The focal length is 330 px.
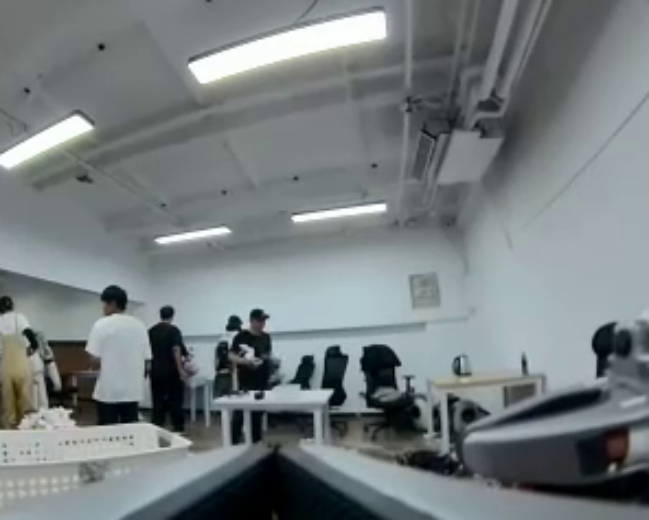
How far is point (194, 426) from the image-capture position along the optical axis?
395.1cm

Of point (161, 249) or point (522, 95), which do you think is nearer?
point (522, 95)

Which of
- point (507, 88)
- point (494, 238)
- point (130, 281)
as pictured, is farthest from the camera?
point (130, 281)

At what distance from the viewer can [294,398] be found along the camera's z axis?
2.391 meters

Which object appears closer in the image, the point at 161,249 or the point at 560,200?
the point at 560,200

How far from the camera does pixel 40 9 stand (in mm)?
1616

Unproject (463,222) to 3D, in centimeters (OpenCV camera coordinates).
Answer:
(210.2, -56.7, 494.9)

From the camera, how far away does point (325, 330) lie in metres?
5.065

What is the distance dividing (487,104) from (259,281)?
3.966 m

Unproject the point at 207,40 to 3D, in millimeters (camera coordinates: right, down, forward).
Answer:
(-899, -1839, 2360)

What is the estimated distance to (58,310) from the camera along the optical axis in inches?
179.49

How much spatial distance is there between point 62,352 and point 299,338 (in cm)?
422.3

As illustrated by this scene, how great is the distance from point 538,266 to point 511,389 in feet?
4.995

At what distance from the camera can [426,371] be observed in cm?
485.0

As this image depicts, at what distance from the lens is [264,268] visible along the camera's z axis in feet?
17.369

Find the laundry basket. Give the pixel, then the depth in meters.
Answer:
[77,461], 0.337 meters

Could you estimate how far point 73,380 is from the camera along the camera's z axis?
4.487 metres

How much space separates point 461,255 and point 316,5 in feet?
13.469
